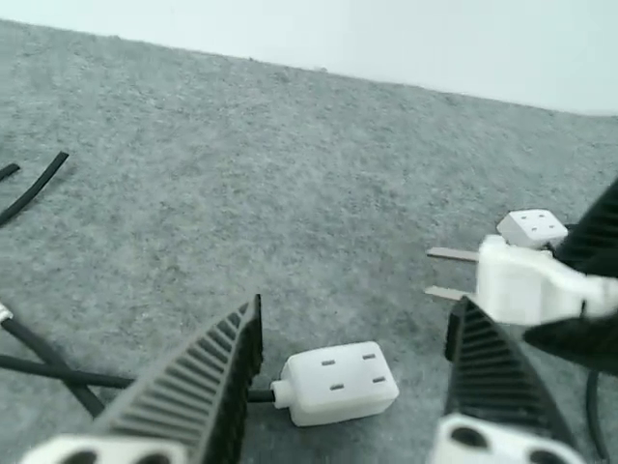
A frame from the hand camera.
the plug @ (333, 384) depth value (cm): 19.3
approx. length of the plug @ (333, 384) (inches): 2.2
